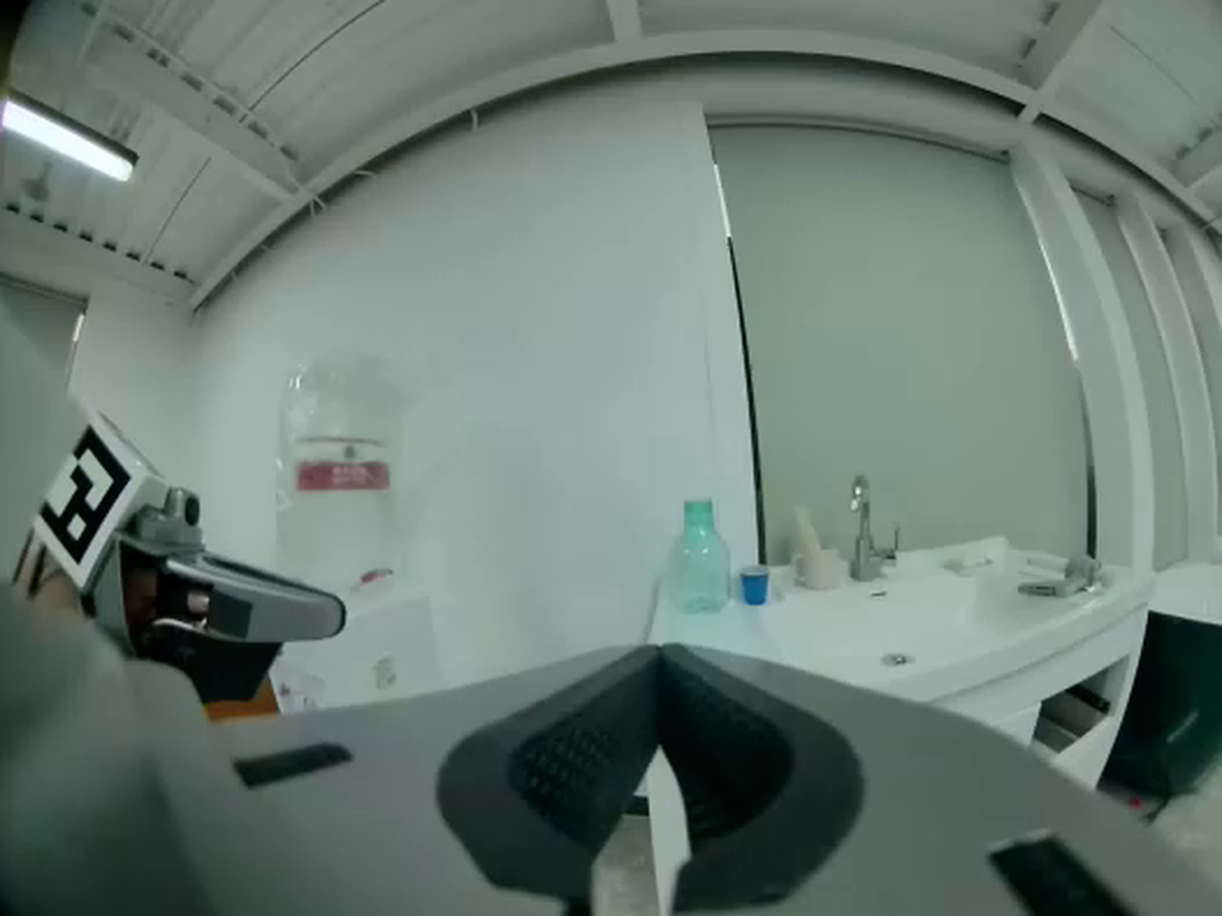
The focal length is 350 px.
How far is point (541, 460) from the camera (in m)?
0.92
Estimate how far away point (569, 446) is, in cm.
91.2
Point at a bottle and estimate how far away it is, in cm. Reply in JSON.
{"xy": [701, 555], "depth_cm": 70.9}
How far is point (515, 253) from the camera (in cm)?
98.3
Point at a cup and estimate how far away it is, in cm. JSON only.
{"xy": [757, 576], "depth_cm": 72.5}
